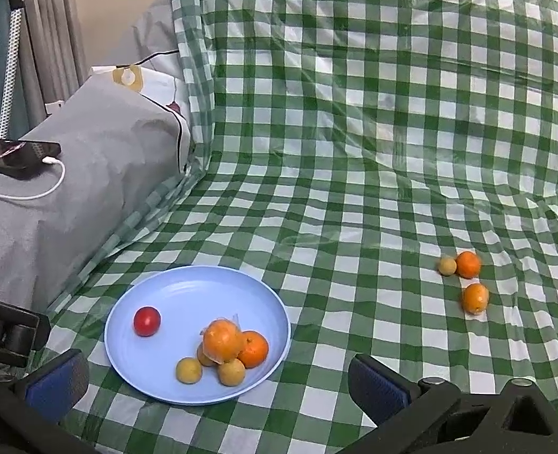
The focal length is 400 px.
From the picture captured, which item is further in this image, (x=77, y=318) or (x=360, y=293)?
(x=360, y=293)

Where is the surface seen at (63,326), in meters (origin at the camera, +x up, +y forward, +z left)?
(-0.110, 0.394, 0.241)

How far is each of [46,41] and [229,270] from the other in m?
0.786

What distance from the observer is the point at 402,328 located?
44.2 cm

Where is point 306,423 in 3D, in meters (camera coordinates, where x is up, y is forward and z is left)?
(-0.178, 0.336, -0.030)

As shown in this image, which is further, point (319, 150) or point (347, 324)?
point (319, 150)

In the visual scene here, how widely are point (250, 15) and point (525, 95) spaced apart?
0.547 metres

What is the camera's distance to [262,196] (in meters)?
0.677

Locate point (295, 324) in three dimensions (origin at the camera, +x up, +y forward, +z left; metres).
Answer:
(-0.109, 0.442, -0.020)

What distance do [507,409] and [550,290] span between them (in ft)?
1.803

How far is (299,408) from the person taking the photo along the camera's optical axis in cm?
34.9

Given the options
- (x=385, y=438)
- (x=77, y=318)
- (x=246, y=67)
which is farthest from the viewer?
(x=246, y=67)

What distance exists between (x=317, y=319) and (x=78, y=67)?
40.11 inches

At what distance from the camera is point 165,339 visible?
15.99 inches

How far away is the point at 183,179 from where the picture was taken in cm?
68.5

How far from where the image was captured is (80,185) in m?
0.466

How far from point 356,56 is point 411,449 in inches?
28.93

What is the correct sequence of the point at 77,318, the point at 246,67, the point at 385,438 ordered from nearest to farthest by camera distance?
the point at 385,438, the point at 77,318, the point at 246,67

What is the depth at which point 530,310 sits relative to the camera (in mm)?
460

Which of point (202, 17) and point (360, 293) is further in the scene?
point (202, 17)

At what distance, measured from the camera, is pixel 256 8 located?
695 millimetres

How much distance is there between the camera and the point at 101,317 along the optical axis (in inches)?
16.30

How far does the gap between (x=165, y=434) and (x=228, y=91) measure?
624 millimetres
